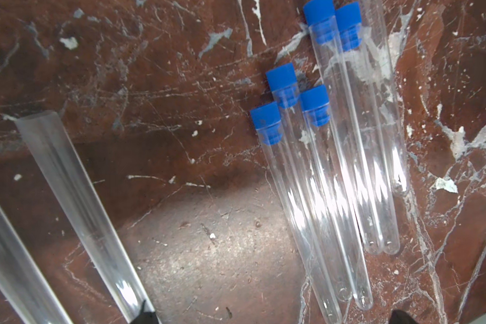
need distance the blue stopper at (315, 98) to the blue cap at (266, 115)
In centimetres, please.
3.1 cm.
Say the depth of the blue cap at (266, 115). In centimetres, please.
13.4 cm.
Please work out how wide the blue stopper at (315, 98) is. In centimetres, please.
1.5 cm.
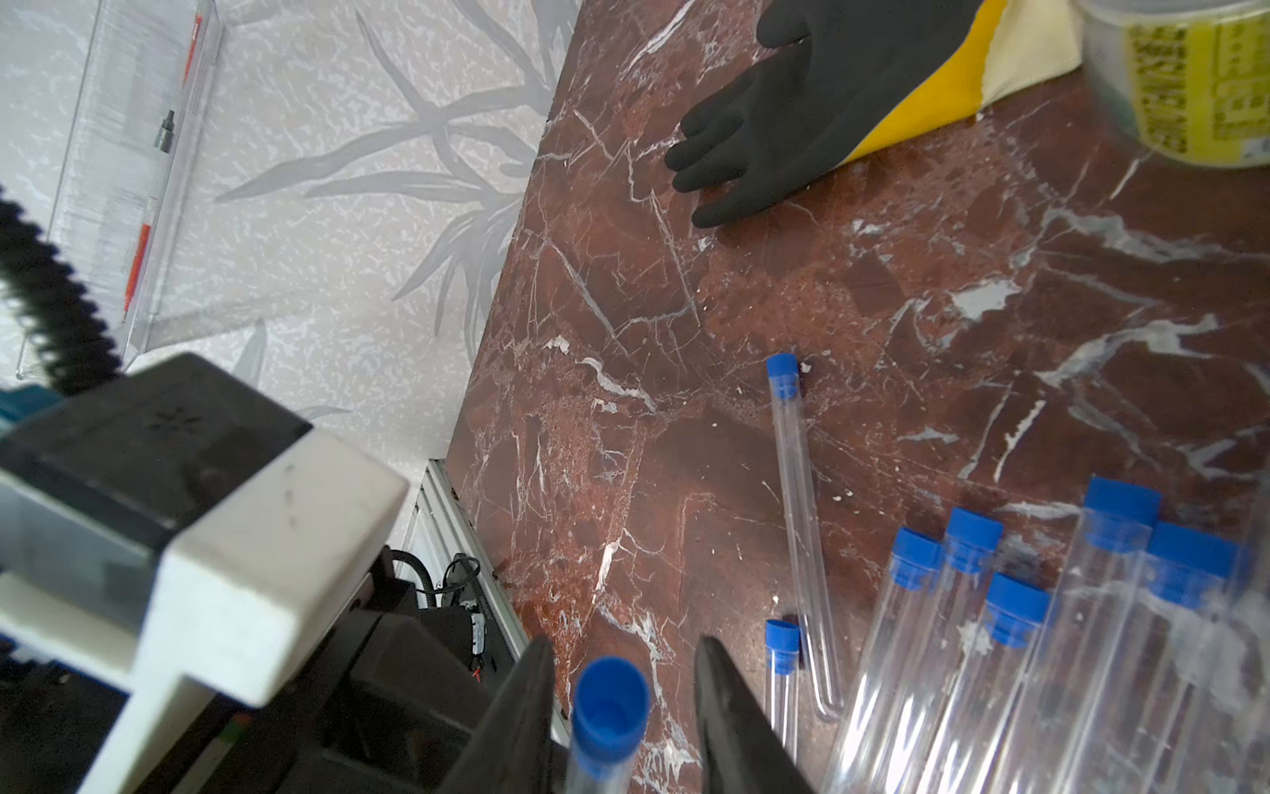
need distance the test tube at (782, 365) to the black glove at (769, 133)
In centimetres, please.
12.6 cm.
Say the depth of the black glove at (769, 133). In centimetres, please.
25.5 cm.
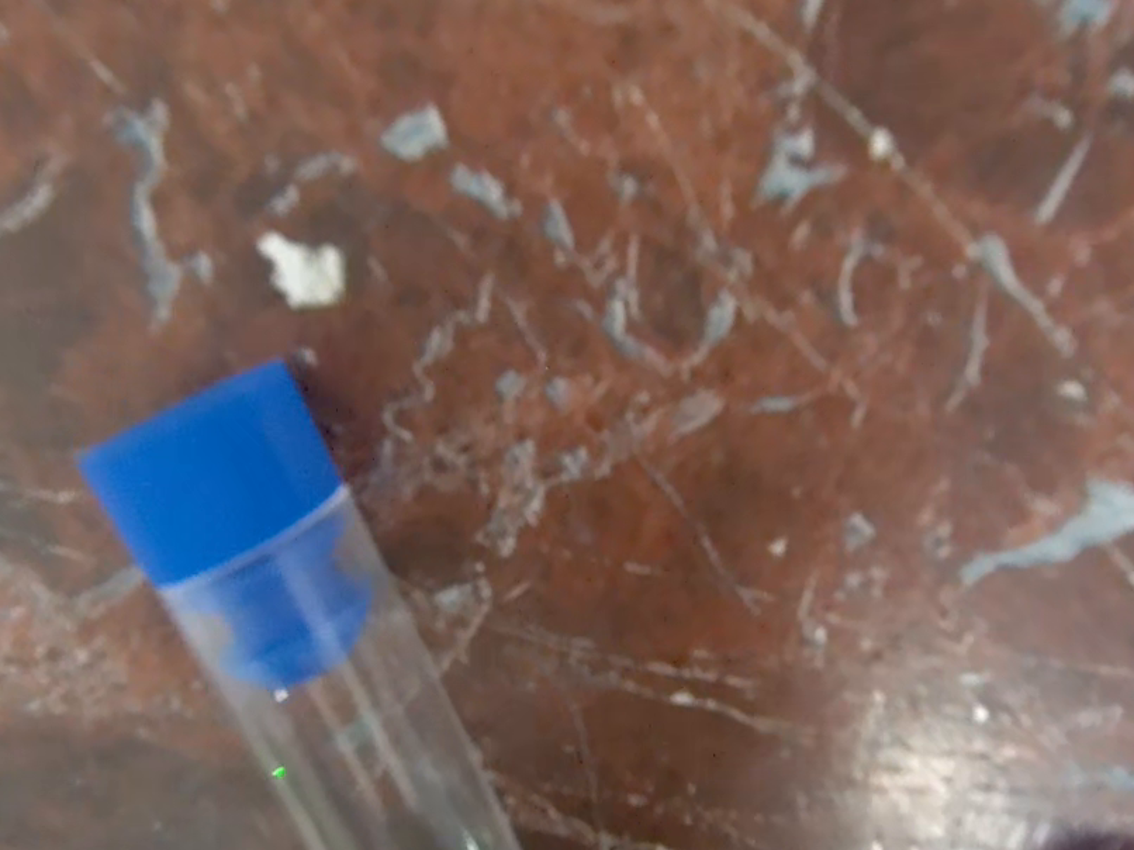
Say the depth of the blue stopper at (218, 487). In centimetres, please.
7.1 cm.
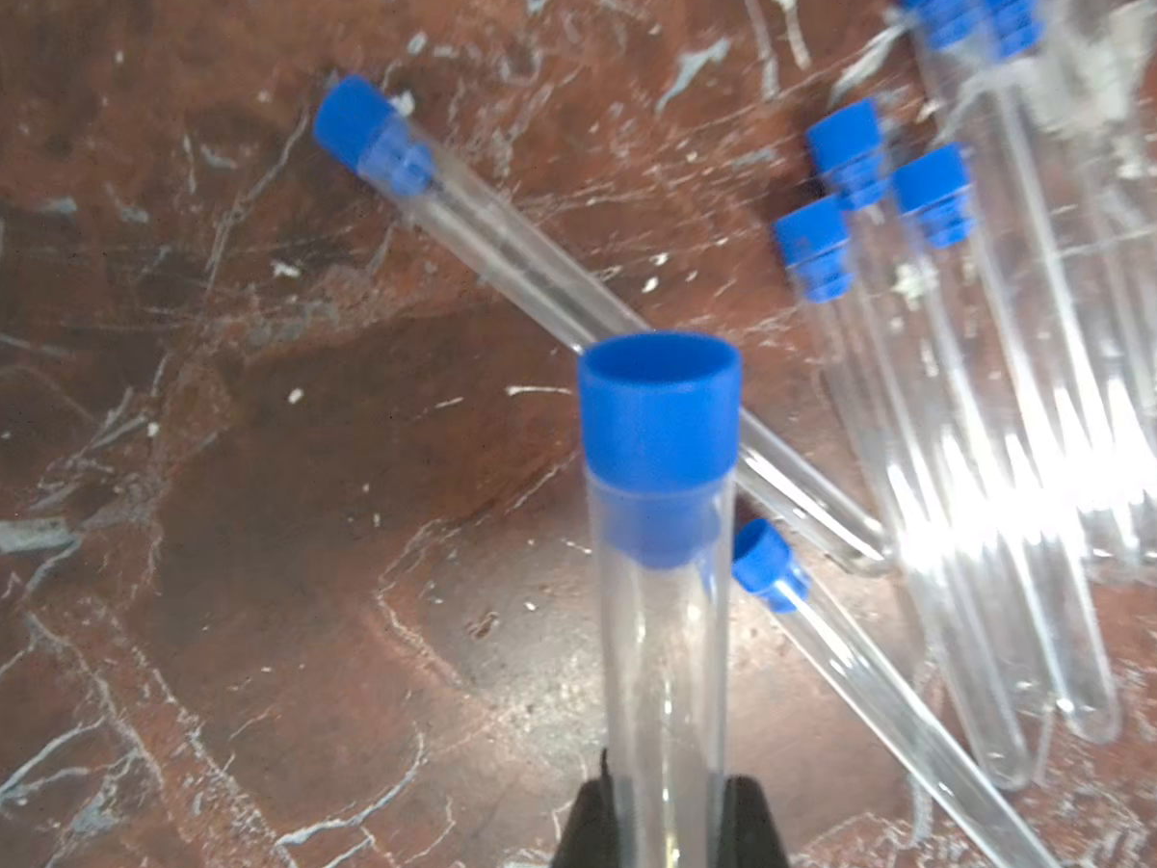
Say the depth of the test tube at (449, 202). In centimetres, please.
14.1 cm.
